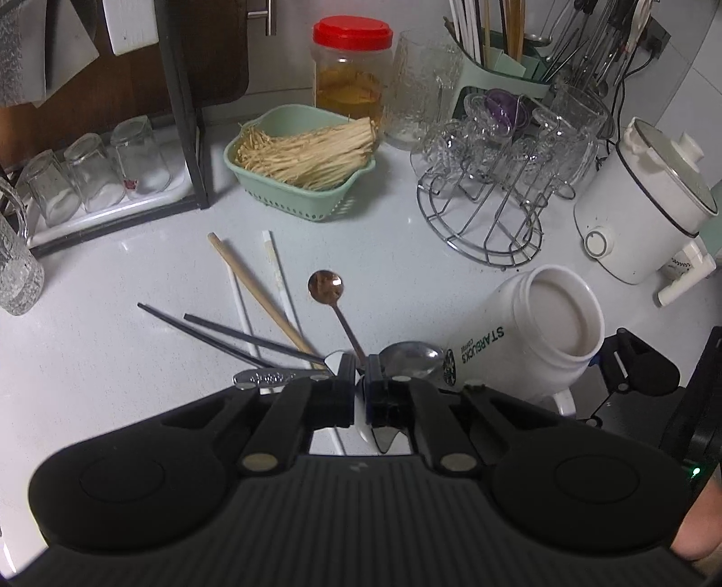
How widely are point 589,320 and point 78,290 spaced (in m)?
0.46

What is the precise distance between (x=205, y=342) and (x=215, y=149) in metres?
0.27

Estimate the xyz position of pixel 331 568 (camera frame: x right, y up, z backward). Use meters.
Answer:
(-0.004, -0.040, -0.034)

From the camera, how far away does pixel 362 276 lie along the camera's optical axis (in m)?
0.32

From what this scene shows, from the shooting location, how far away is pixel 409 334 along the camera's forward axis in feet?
0.97

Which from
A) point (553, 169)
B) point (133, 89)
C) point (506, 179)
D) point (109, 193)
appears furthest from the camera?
point (506, 179)

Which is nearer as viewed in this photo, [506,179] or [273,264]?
[273,264]

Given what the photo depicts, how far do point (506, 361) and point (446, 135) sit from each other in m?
0.23

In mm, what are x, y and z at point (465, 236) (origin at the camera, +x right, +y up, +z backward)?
(118, 53, -367)

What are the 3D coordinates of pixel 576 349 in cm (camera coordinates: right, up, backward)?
(14.4, -4.4, -18.9)

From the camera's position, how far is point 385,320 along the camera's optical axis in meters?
0.30

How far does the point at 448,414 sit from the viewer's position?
80 mm

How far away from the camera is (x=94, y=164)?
278mm

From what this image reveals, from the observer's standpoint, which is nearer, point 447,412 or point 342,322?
point 447,412

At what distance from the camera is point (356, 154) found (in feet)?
0.97

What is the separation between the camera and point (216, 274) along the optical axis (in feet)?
0.98

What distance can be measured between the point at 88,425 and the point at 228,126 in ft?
1.36

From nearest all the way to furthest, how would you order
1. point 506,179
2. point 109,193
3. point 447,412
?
point 447,412, point 109,193, point 506,179

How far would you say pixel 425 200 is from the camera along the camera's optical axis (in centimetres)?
38.7

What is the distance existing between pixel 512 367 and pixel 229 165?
29.1cm

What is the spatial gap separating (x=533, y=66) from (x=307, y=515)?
568 millimetres

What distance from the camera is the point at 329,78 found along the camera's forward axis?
1.084 feet

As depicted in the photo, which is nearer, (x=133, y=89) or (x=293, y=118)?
(x=133, y=89)
